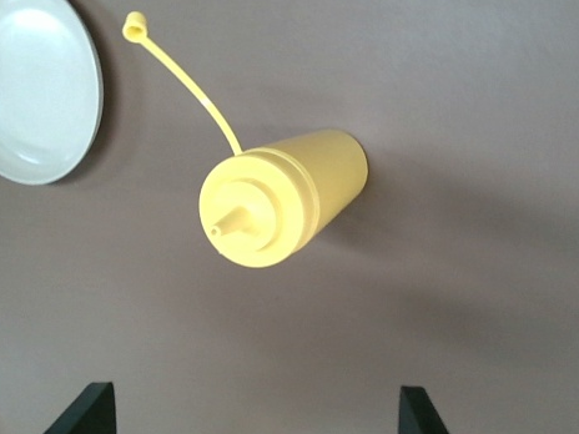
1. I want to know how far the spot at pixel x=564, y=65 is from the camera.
about 32.8 cm
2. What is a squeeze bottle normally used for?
It is normally used for dispensing sauces or condiments.
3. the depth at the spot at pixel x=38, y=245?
about 54.4 cm
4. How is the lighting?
The scene is lit well enough to see clearly, with soft shadows on the surface.
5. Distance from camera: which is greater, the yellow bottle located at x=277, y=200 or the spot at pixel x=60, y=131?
the spot at pixel x=60, y=131
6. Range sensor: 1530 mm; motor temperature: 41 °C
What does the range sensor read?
The range sensor reads 1530 mm.
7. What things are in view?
Squeeze bottle, plate, gripper fingertips, grey surface
